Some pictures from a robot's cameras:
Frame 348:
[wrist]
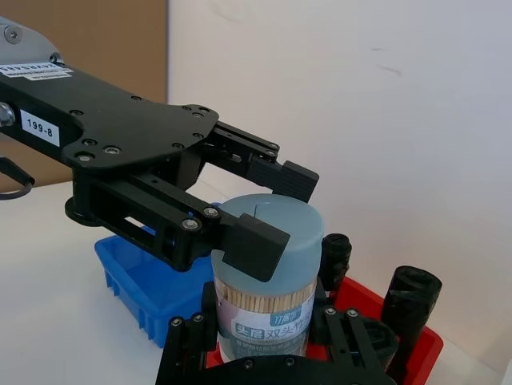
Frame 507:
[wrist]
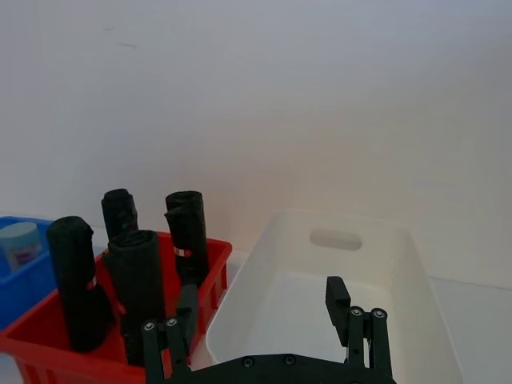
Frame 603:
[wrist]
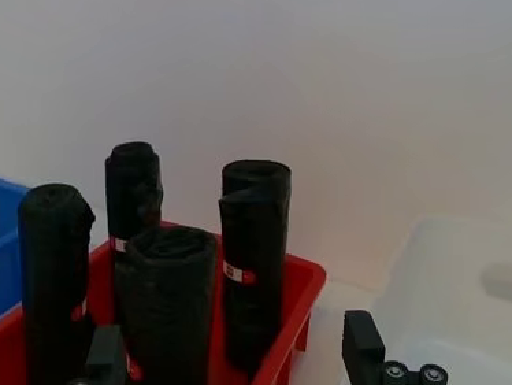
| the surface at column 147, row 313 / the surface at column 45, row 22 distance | 42.9 centimeters |
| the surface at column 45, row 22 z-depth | 57.0 centimeters |
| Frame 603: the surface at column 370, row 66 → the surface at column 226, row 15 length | 13.9 centimeters |
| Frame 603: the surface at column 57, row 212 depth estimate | 29.0 centimeters |
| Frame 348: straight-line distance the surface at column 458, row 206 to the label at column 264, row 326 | 40.0 centimeters |
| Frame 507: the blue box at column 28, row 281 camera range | 41.6 centimeters |
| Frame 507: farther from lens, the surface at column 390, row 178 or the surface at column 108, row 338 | The surface at column 390, row 178 |
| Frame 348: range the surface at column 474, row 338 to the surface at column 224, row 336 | 46.8 centimeters |
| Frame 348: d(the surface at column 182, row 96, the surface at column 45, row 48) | 67.7 centimeters |
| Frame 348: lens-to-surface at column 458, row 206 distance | 41.6 centimeters |
